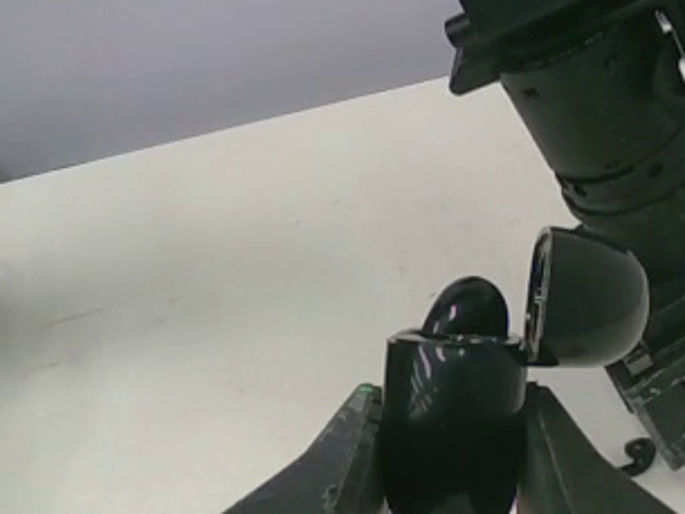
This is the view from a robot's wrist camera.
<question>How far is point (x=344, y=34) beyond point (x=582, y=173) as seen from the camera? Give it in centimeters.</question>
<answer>About 53.7 centimeters further away.</answer>
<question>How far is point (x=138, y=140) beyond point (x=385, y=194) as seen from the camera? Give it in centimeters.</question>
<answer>About 19.4 centimeters further away.</answer>
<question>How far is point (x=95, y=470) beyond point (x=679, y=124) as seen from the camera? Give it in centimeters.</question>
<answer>About 18.0 centimeters further away.</answer>
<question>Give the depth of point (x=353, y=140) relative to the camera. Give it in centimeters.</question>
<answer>Around 71.2 centimeters.</answer>
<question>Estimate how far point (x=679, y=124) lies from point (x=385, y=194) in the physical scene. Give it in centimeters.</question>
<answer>The distance is about 36.9 centimeters.</answer>
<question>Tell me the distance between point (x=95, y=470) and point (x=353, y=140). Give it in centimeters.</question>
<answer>Estimated: 35.1 centimeters.</answer>
